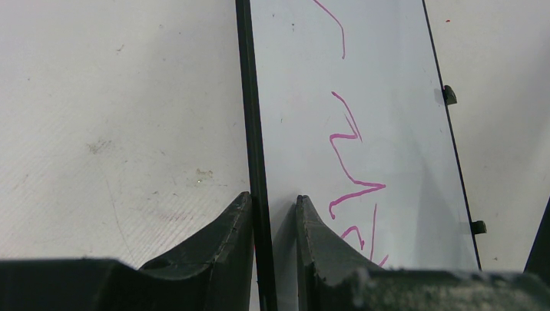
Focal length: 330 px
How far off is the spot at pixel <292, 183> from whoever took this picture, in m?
0.150
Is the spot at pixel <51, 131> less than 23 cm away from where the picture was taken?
No
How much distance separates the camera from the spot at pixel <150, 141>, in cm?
31.4
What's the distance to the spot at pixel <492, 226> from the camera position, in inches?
14.6
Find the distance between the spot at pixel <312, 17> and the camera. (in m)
0.194
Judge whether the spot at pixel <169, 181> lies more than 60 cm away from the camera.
No
